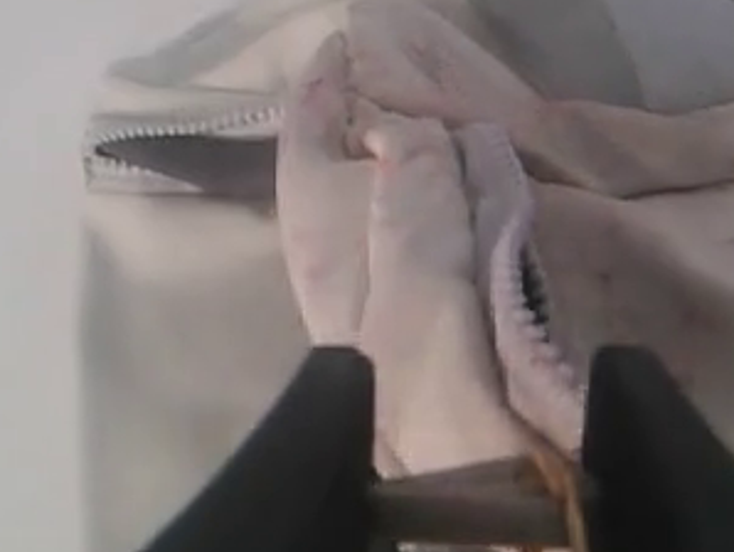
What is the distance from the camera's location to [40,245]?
0.42m

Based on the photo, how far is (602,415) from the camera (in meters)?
0.11

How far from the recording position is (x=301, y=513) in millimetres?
88

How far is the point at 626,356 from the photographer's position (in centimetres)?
11.5

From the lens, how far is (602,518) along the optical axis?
107 millimetres

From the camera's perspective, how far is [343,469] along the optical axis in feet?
0.32

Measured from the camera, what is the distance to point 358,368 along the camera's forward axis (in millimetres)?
111

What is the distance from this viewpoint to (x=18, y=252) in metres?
0.42
